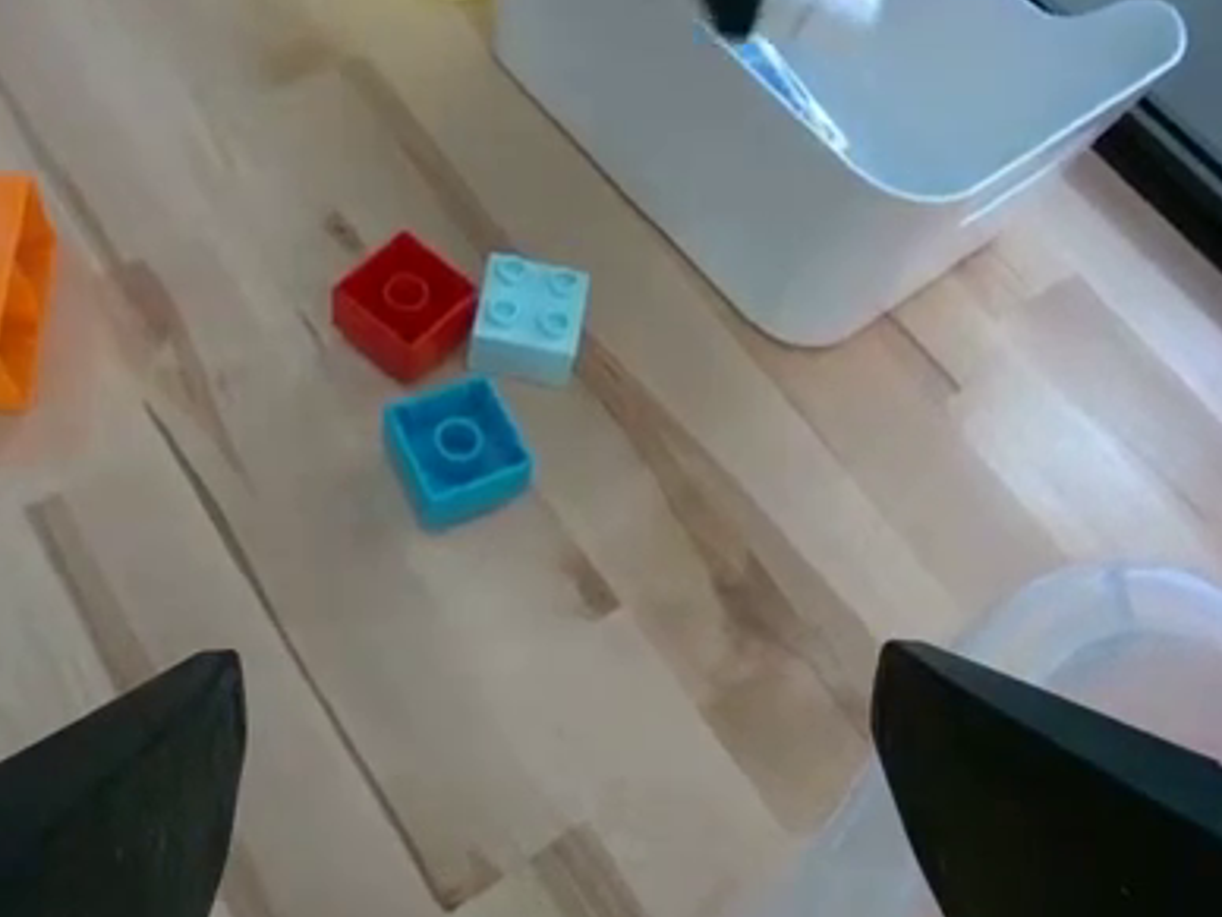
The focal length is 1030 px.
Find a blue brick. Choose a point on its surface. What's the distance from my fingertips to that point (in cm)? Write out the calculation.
Where the fingertips would meet: pixel (586, 705), depth ≈ 10.9 cm
Blue brick: pixel (461, 455), depth ≈ 28.3 cm
Forward = object depth − fingertip depth = 28.3 − 10.9 = 17.4 cm
Right of the fingertips ≈ -1.8 cm
Down from the fingertips ≈ -3.9 cm
Total distance = √(forward² + right² + down²) = √(17.4² + (-1.8)² + (-3.9)²) = 17.9 cm
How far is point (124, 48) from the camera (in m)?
0.36
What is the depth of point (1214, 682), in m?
0.14
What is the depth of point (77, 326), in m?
0.31
